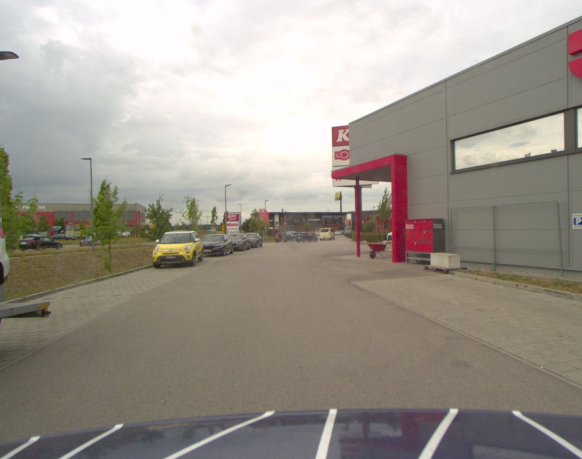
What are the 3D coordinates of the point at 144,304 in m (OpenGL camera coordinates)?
(-3.40, -1.77, -8.96)

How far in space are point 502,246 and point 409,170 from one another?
4.91 metres

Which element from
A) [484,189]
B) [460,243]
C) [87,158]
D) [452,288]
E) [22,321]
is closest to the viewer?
[22,321]

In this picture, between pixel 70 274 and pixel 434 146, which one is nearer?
pixel 434 146

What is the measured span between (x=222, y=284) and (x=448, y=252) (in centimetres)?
778

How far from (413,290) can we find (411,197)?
6105mm

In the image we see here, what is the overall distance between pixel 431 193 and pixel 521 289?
589cm

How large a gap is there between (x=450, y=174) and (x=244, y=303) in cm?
840

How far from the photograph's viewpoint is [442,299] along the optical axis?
737cm

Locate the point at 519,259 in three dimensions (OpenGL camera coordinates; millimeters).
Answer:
(6737, -871, -9688)

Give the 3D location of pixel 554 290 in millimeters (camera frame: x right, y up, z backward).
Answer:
(5926, -1363, -7323)

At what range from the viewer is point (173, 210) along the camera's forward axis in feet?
98.1

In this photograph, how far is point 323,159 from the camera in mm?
62154

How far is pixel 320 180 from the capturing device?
1819 centimetres

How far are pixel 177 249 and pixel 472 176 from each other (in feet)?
41.1

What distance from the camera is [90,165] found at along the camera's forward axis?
2897 centimetres

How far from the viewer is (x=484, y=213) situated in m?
10.7

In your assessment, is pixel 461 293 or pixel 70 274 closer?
pixel 461 293

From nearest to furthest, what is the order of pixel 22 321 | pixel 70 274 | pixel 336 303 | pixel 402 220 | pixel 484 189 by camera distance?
pixel 22 321 → pixel 336 303 → pixel 484 189 → pixel 402 220 → pixel 70 274

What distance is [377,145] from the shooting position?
1567 cm

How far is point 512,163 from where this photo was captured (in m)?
9.90

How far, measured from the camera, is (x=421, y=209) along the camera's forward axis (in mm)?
13205
